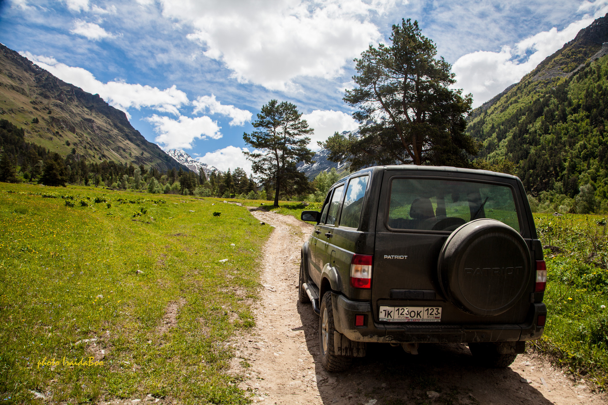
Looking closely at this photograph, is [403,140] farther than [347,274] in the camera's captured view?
Yes

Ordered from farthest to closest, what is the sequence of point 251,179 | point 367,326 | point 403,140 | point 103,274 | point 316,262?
point 251,179, point 403,140, point 103,274, point 316,262, point 367,326

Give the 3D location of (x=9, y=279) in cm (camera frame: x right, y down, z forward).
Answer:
(-504, 132, 471)

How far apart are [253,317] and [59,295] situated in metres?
3.28

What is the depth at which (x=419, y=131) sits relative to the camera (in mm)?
18422

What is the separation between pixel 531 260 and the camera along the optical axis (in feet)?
9.66

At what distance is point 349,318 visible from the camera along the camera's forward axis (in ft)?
9.35

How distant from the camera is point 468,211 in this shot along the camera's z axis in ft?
10.3

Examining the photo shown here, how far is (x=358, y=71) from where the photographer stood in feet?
70.3

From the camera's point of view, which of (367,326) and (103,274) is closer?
(367,326)

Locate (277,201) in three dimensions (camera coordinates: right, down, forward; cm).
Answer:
(-333, -18, 3503)

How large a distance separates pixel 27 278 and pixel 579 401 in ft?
26.9

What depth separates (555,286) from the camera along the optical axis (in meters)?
5.55

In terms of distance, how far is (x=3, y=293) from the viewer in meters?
4.21

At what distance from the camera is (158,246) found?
30.4 feet

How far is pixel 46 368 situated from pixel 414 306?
4045 mm

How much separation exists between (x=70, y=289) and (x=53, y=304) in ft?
2.20

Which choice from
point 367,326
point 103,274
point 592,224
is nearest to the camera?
point 367,326

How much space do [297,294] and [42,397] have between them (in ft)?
16.5

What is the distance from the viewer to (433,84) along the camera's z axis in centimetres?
1952

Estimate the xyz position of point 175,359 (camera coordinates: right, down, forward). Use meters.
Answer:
(-1.69, 2.08, 3.63)

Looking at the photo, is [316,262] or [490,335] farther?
[316,262]

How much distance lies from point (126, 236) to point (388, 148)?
18.3 m
